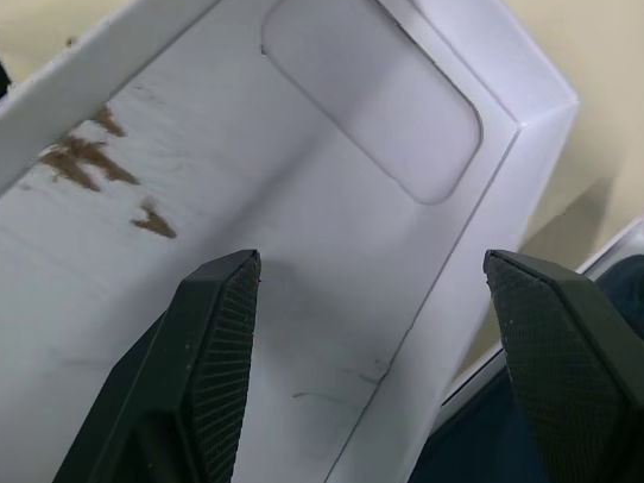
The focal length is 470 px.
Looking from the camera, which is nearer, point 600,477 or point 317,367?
point 600,477

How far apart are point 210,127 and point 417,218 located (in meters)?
0.062

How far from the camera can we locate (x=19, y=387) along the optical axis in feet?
0.264

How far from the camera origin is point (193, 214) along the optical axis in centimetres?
10.4

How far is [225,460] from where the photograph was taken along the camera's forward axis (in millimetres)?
71

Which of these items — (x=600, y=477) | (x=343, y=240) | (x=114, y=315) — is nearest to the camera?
(x=600, y=477)

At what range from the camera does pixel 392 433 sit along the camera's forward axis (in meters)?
0.103

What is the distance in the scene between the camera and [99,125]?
3.91 inches

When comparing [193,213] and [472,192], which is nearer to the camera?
[193,213]

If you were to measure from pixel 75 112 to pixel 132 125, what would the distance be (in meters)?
0.011

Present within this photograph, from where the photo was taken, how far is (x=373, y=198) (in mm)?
127

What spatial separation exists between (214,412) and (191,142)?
61 mm

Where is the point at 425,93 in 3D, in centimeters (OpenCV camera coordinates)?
(3.2, -4.5, 14.2)

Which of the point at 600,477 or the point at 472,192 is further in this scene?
the point at 472,192

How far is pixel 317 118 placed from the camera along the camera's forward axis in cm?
12.1

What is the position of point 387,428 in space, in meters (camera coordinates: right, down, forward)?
(0.015, 0.042, 0.105)

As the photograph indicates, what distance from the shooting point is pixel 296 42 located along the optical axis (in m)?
0.125

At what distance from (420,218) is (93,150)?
8.5 cm

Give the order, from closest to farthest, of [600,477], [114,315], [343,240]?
[600,477], [114,315], [343,240]

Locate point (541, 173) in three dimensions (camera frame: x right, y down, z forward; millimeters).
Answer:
(68, -21, 144)

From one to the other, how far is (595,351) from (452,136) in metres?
0.098

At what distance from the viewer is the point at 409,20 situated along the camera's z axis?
140mm
